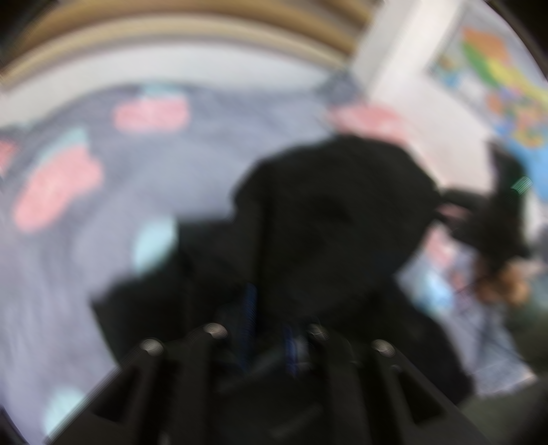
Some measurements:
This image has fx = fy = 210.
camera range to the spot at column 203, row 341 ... 6.8 cm
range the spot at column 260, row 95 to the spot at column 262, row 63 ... 12.5 cm
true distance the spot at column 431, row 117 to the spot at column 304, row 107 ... 66.3 cm
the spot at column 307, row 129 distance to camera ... 58.0 cm
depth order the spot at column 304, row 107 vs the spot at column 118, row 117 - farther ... the spot at column 304, row 107
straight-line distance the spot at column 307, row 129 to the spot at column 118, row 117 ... 53.4 cm
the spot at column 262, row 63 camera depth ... 54.3 cm
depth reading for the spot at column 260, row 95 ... 61.4 cm
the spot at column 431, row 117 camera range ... 67.9 cm
